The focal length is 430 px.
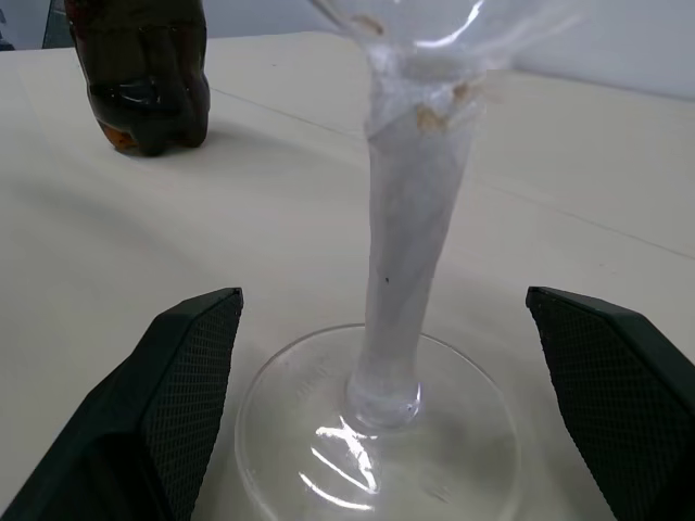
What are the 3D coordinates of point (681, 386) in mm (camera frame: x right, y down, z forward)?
(48, 18, 59)

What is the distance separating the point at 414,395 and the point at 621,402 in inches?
1.99

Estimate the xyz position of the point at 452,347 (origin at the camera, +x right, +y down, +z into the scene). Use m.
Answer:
(0.032, 0.025, 0.125)

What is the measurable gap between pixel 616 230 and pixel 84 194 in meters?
0.267

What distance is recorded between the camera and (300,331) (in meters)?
0.134

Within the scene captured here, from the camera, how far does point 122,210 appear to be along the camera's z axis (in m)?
0.204

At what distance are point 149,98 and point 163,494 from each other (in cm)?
22.3

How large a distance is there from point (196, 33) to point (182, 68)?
0.066 ft

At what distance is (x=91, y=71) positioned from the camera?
0.216 m

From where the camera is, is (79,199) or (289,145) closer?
(79,199)

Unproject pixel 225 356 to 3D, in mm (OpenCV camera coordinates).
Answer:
(-25, 20, 90)

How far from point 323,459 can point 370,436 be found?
1.3 centimetres

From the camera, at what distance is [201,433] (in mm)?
75

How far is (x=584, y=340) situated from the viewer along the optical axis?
0.079 m

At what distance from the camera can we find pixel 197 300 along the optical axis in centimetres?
8.7

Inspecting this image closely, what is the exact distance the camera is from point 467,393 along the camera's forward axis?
0.114 m

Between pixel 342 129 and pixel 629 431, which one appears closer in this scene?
pixel 629 431

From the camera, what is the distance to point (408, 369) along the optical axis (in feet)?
0.339

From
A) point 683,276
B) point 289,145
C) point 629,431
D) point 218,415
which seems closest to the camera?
point 629,431

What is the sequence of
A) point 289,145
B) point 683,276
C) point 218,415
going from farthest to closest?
point 289,145 → point 683,276 → point 218,415

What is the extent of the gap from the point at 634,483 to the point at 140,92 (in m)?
0.255

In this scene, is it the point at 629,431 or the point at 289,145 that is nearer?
the point at 629,431

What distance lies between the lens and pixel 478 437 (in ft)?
0.341
